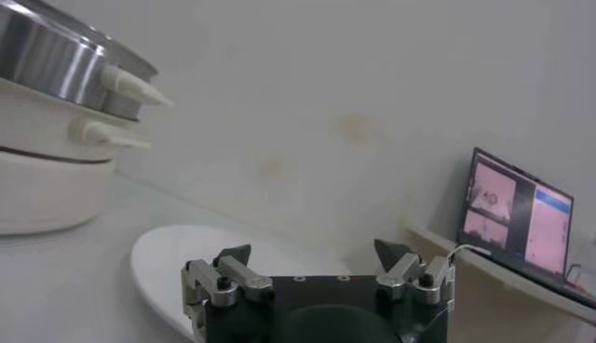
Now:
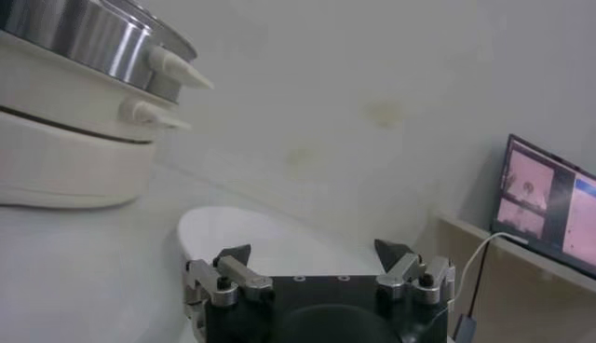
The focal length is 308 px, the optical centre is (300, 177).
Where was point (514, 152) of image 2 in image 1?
[479, 165]
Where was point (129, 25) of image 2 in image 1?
[81, 46]
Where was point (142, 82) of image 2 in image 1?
[95, 102]
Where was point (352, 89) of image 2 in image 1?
[322, 104]
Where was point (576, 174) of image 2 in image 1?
[536, 185]
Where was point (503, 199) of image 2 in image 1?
[469, 211]
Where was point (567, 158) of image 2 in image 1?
[528, 170]
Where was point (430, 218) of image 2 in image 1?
[401, 230]
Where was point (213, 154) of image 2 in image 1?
[182, 168]
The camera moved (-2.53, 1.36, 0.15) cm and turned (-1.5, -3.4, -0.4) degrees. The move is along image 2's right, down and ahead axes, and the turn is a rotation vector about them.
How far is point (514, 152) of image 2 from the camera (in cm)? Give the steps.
Match in image 1: (479, 165)
Lens distortion: small
Corrected for the turn = (479, 165) rotated by (1.5, 3.4, 0.4) degrees = (505, 158)
Disparity in x = 505 - 514 = -9 px, too small to triangulate
Depth by eye ≈ 75.4 cm
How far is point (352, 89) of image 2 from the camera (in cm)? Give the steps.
Match in image 1: (322, 104)
Lens distortion: small
Corrected for the turn = (322, 104) rotated by (1.5, 3.4, 0.4) degrees = (341, 95)
Disparity in x = 341 - 352 = -11 px
Pixels from centre = 341 - 300 = 41 px
Depth = (focal length × move right - pixels from centre × move ahead) / disparity = (308 × (-2.53) - 41 × 0.15) / (-11) = (-779.24 - 6.15) / (-11) = -785.39 / (-11) = 71.4 cm
